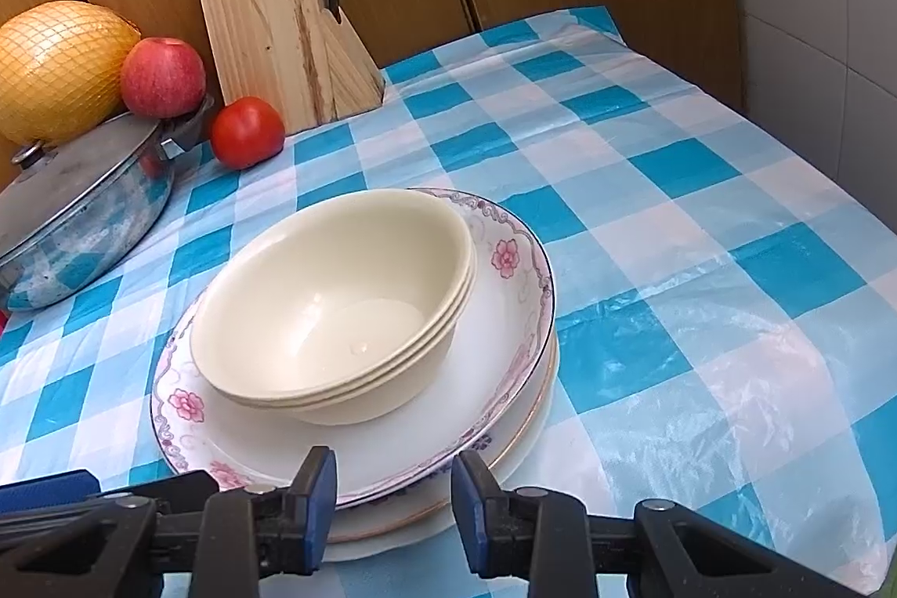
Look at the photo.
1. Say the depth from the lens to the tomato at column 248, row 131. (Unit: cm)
The camera is 49.2 cm from the tomato at column 248, row 131.
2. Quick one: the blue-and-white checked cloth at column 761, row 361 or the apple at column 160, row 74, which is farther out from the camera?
Probably the apple.
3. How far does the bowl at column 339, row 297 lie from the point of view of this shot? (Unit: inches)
It's 10.4 in away.
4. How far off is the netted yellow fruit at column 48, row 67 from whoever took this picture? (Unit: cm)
The netted yellow fruit at column 48, row 67 sits about 41.4 cm away.
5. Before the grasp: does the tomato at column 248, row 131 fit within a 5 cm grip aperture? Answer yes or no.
No.
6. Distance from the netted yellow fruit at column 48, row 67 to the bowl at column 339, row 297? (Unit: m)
approx 0.383 m
